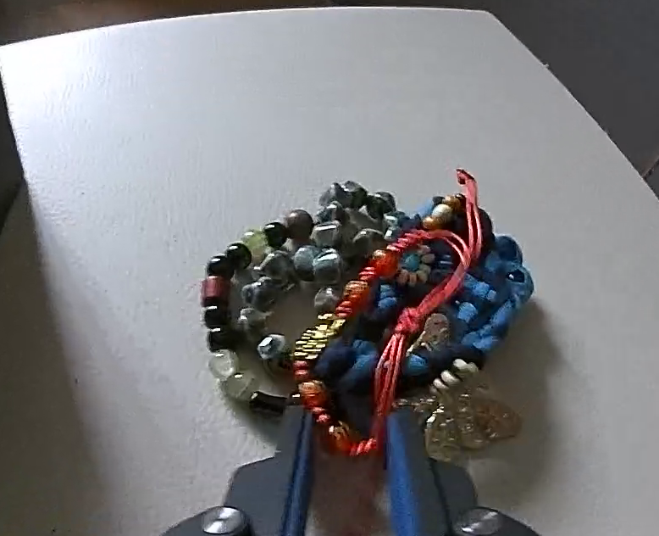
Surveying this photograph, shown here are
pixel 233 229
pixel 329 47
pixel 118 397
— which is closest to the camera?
pixel 118 397

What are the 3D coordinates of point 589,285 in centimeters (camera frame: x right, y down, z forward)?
(9.6, 0.6, 17.6)

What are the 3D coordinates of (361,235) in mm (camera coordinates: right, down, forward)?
(9, -9, 149)

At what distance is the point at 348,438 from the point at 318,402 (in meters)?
0.011

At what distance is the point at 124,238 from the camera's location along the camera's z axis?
0.150 meters

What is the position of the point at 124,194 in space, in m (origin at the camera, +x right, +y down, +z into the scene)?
(-0.067, -0.024, 0.160)

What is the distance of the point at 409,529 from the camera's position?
7.6 centimetres

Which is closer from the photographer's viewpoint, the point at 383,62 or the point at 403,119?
the point at 403,119

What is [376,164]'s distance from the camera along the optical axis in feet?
0.619

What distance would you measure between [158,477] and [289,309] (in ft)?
0.187

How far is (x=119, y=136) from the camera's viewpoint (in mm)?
173

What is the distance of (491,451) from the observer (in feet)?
0.439

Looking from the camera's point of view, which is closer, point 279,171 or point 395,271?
point 395,271

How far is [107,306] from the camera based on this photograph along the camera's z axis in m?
0.137

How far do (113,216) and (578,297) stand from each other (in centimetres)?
16.0

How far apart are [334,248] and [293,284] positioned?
1.5 cm

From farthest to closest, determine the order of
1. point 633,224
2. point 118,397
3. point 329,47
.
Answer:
point 329,47, point 633,224, point 118,397

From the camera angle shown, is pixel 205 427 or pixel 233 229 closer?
pixel 205 427

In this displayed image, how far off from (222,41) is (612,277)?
0.194 m

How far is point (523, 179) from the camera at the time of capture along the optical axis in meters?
0.201

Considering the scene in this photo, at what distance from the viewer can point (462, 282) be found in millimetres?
138

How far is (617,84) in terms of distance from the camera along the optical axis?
1.806ft

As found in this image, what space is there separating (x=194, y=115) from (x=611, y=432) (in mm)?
183
